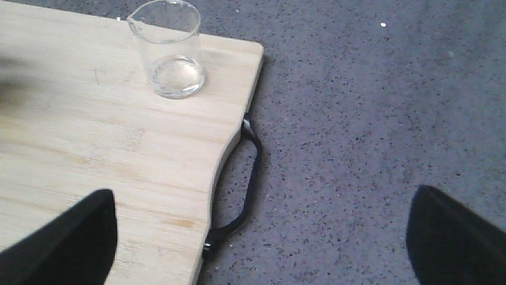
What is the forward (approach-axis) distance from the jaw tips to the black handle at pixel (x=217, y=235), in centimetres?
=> 10.7 cm
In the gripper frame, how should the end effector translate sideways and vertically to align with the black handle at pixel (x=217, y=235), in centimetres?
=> left 3.1 cm, down 9.0 cm
